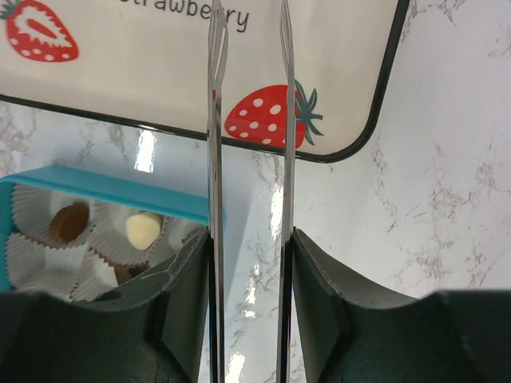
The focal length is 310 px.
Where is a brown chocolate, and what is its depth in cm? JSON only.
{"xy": [69, 223], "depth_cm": 27.5}
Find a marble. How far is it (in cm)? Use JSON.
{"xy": [412, 211], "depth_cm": 30.5}
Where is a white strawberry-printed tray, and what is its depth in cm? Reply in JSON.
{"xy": [121, 61], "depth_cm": 26.6}
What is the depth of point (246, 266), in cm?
31.5
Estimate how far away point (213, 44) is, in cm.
26.3
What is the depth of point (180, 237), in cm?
30.0
